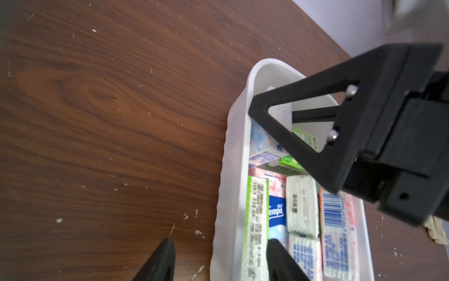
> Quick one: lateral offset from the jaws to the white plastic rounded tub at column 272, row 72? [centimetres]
5.0 centimetres right to line up with the white plastic rounded tub at column 272, row 72.
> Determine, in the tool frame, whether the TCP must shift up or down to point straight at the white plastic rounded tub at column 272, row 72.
In the end effector's frame, pointing straight at the white plastic rounded tub at column 272, row 72 requires the gripper to move up.
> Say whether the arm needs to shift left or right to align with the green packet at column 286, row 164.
It's right for the green packet at column 286, row 164.
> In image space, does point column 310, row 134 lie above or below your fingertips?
Point column 310, row 134 appears above the fingertips in the image.
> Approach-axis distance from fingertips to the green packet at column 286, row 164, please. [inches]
Approx. 3.8 inches.
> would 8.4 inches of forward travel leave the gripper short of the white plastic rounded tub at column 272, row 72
no
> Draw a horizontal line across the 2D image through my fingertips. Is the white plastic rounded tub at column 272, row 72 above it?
Yes.
